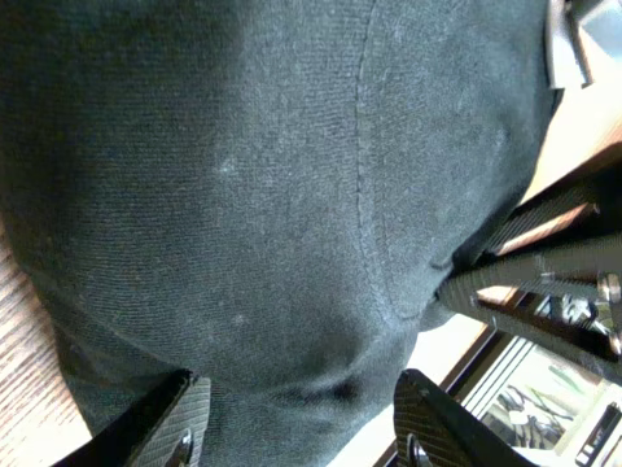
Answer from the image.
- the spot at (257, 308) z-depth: 0.132 m
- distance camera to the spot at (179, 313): 0.115 m
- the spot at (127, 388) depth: 0.117 m
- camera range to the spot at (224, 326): 0.126 m
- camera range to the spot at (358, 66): 0.123 m
